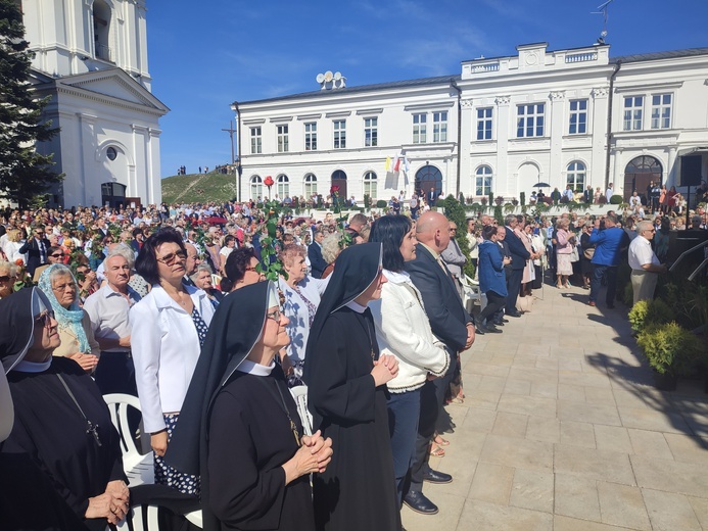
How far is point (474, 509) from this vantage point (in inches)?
149

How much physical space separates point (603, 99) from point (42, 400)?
36.9 m

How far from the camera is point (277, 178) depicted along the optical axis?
141 feet

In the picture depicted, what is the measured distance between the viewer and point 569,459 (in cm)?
448

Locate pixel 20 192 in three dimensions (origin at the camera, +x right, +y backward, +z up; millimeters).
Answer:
(-17772, -26094, 3898)

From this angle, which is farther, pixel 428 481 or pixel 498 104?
pixel 498 104

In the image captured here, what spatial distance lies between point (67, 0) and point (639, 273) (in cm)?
3641

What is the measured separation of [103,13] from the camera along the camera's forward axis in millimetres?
34781

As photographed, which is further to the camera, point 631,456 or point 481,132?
point 481,132

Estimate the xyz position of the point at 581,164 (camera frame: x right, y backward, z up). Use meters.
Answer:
(15.64, -33.56, 6.91)

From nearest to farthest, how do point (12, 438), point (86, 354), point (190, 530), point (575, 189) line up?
point (12, 438)
point (190, 530)
point (86, 354)
point (575, 189)

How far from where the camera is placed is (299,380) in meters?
4.25

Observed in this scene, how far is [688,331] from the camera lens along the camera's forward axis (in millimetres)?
6164

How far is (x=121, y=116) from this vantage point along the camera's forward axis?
34.0 meters

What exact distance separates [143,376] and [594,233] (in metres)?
11.7

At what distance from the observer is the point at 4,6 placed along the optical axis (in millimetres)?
25266

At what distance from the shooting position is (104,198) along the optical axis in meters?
33.2

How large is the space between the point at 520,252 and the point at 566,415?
4667mm

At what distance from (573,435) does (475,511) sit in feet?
5.78

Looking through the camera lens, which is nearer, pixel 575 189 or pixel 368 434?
pixel 368 434

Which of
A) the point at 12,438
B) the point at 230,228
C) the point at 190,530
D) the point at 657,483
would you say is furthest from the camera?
the point at 230,228

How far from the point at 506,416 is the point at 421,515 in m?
2.06

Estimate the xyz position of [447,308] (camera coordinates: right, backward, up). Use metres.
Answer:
(0.81, -4.21, -0.37)
